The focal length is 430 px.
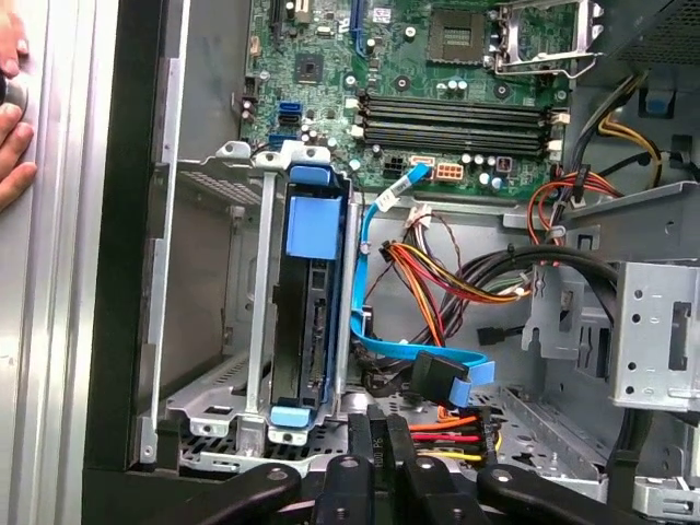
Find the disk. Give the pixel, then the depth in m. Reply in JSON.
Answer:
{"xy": [310, 296], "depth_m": 0.193}

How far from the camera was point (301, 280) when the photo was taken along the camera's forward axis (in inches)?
7.57

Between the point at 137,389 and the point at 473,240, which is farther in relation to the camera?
the point at 473,240

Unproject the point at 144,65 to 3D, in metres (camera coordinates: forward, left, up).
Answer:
(0.174, 0.084, 0.083)

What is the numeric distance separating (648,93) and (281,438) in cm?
35.7

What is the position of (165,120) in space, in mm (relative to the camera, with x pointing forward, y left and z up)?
(181, 78, 62)

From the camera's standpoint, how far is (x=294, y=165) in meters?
0.19

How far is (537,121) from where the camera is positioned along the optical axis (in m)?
0.32

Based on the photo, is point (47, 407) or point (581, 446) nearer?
point (581, 446)

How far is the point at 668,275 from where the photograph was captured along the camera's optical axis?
177 mm

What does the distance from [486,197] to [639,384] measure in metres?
0.18

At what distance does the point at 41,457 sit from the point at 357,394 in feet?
0.94

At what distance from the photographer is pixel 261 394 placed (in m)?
0.20

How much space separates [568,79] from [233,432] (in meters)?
0.33

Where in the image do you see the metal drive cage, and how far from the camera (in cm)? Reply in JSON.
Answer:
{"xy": [254, 329], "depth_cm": 19.3}

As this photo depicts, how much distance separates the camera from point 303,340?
0.631ft

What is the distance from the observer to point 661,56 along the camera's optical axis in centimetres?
28.0

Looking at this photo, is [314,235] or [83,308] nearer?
[314,235]

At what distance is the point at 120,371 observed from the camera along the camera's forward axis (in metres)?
0.17

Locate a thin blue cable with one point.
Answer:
(398, 350)
